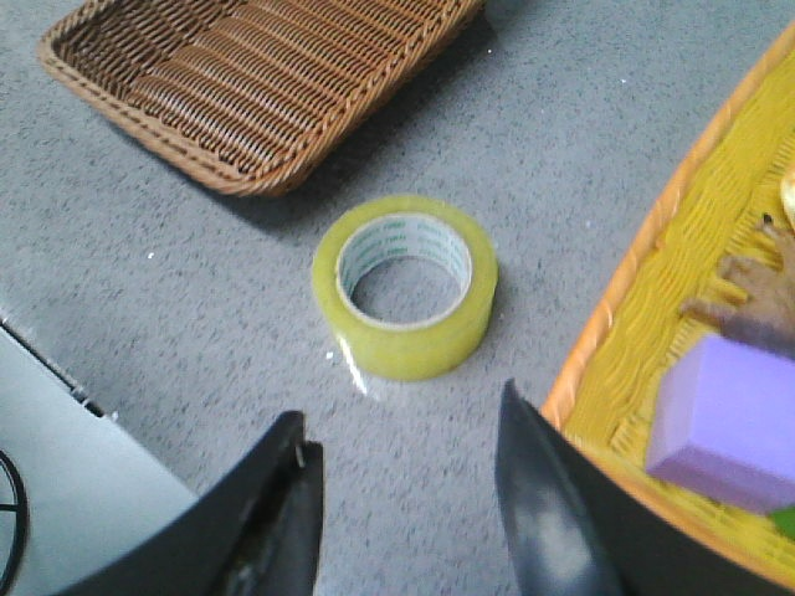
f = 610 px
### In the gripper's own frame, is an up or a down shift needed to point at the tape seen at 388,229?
Down

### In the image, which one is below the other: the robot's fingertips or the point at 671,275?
The robot's fingertips

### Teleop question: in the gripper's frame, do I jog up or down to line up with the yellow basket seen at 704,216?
Down

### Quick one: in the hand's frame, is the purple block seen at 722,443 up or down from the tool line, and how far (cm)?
9.1cm down

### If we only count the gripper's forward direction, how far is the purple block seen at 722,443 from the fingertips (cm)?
13.4cm

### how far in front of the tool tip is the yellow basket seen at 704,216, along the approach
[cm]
27.8cm

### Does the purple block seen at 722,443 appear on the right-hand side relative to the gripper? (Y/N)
Y

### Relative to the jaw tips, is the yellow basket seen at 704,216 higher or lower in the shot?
Higher

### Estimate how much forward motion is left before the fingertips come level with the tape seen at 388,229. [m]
0.284m

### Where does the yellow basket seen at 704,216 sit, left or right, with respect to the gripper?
Right

